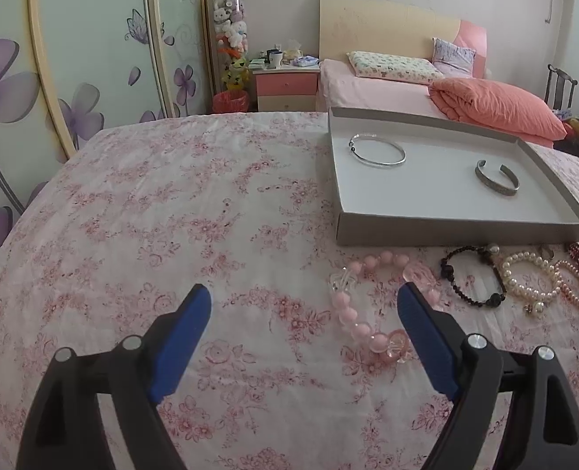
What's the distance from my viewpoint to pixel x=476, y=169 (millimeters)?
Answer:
273mm
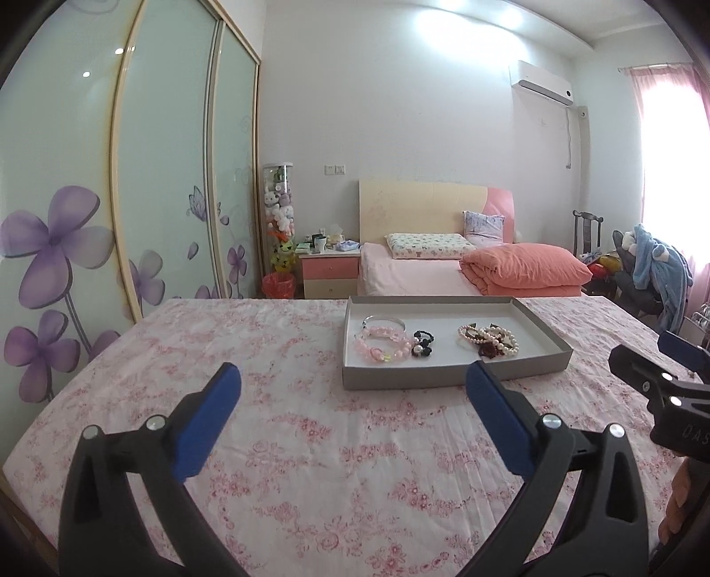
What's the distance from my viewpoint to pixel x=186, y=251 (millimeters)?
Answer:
1187mm
